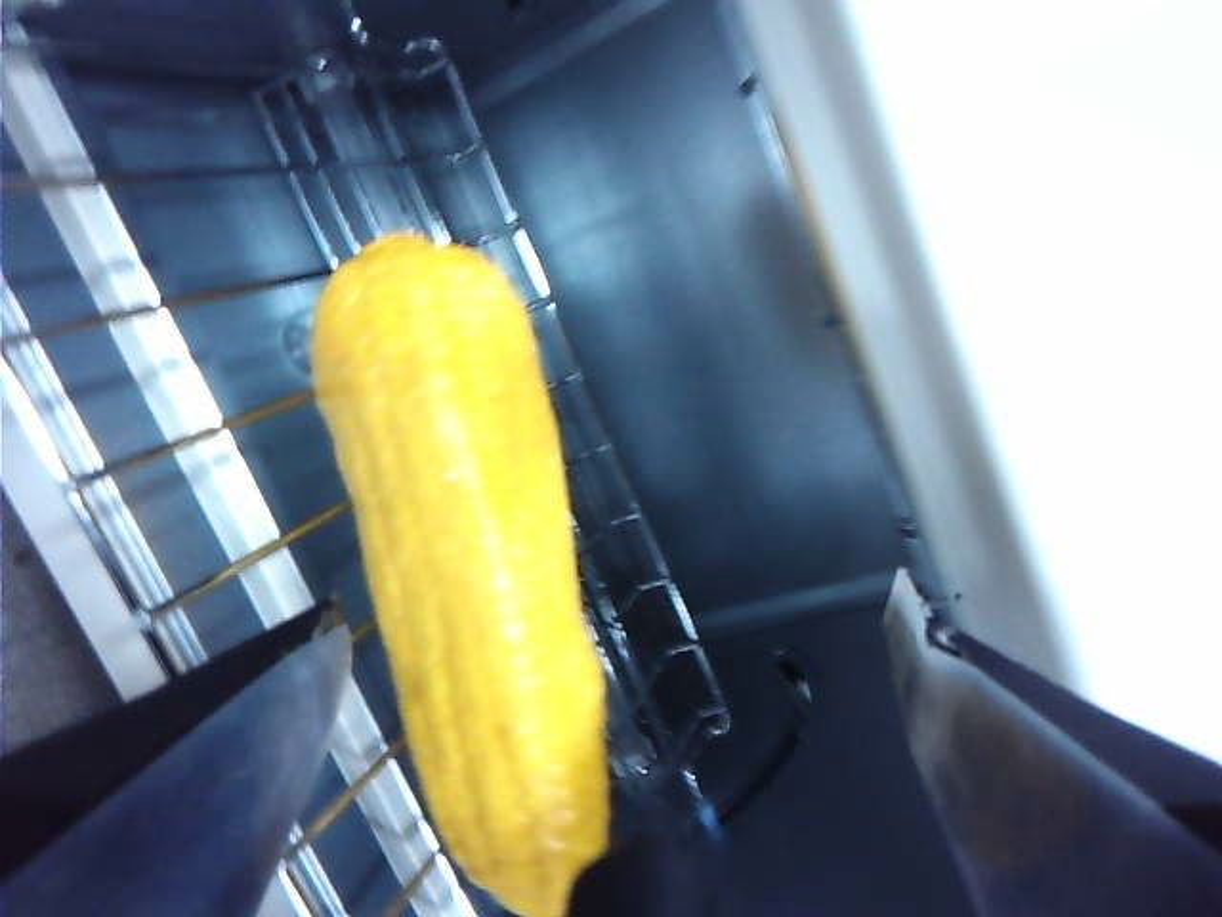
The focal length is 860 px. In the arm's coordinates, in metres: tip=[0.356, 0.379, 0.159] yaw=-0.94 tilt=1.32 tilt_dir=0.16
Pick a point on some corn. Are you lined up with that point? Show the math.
Corn: pixel (459, 572)
Where the gripper would land, going straight down: (589, 631)
Error right in the image ≈ -0.017 m
Error up in the image ≈ 0.005 m
Image right, in the arm's axes = (cos(yaw), sin(yaw)) = (cos(-0.94), sin(-0.94)) = (0.590, -0.808)
Image up, in the arm's axes = (-sin(yaw), cos(yaw)) = (0.808, 0.590)
Move = error right × image right + error up × image up = -0.017 × (0.590, -0.808) + 0.005 × (0.808, 0.590) = (-0.006, 0.017) m
New position = tip + move = (0.356, 0.379) + (-0.006, 0.017) = (0.350, 0.396) m
Length of the move = √((-0.006)² + 0.017²) = 0.018 m
Lined up (within 0.02 m)? 0.018 < 0.02, so yes
